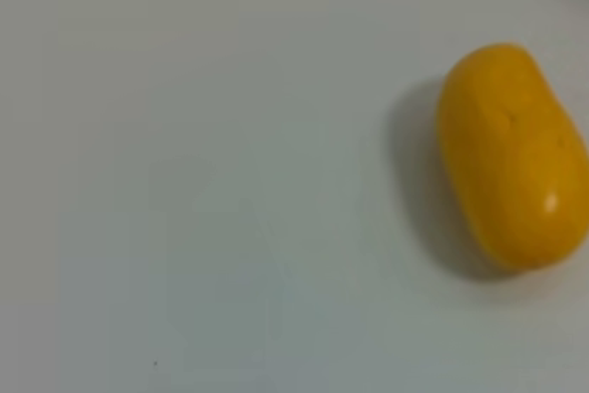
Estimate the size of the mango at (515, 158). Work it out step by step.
Actual size ≈ 10.2 cm
Edges: (471, 52), (557, 260)
Size in pixels = √((557 - 471)² + (260 - 52)²) = 225 px
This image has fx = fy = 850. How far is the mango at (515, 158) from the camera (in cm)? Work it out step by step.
Depth = focal length × actual size / size in pixels = 850 × 10.2 / 225 = 38.5 cm
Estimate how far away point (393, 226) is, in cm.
40.6
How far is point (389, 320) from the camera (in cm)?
38.2
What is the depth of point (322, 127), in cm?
43.3
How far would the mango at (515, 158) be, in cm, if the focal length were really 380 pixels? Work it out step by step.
Depth = focal length × actual size / size in pixels = 380 × 10.2 / 225 = 17.2 cm
